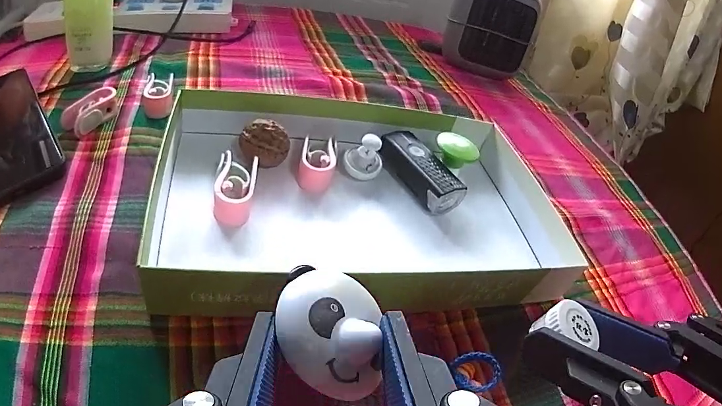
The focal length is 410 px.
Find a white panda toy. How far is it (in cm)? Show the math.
Pixel: (326, 318)
Edges: (325, 394), (330, 271)
Apparent size = sqrt((330 - 325)^2 + (394 - 271)^2) = 123 px
True size: about 3.7 cm
Distance from the camera = focal length * true size / apparent size = 410 * 3.7 / 123 = 12.3 cm
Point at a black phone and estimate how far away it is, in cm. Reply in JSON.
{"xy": [11, 155], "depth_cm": 20.5}
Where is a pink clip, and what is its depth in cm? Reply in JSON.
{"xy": [88, 113], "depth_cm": 23.8}
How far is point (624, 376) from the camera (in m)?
0.101
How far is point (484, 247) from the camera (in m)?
0.248
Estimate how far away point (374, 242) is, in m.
0.231
